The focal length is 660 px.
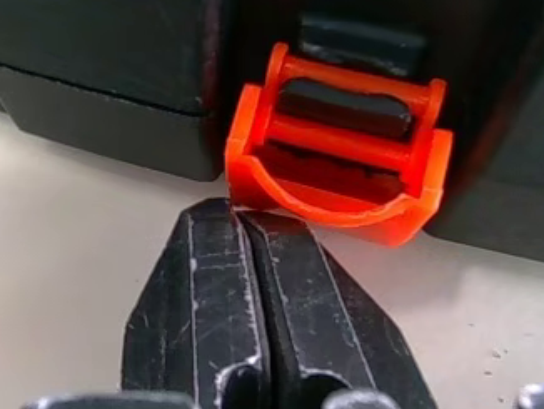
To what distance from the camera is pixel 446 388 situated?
0.356ft

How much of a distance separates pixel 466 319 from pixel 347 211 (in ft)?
0.111

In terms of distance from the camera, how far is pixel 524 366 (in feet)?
0.364

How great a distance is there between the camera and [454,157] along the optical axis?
0.096 metres

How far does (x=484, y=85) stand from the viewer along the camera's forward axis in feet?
0.286

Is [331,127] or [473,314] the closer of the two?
[331,127]

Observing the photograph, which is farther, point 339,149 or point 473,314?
point 473,314

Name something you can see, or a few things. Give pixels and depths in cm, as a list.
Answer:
- orange latch (336, 147): 9.2 cm

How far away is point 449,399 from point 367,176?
0.039 metres

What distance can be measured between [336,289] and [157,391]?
0.081ft

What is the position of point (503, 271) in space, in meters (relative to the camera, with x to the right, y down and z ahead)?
(0.039, 0.011, 0.118)

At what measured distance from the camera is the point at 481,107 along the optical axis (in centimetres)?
8.8

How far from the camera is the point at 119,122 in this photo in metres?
0.102

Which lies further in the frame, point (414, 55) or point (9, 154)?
point (9, 154)

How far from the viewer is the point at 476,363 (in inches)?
4.35

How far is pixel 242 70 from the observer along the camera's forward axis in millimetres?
97

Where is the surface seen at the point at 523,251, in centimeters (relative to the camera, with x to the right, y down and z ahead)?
(3.9, 0.7, 11.0)
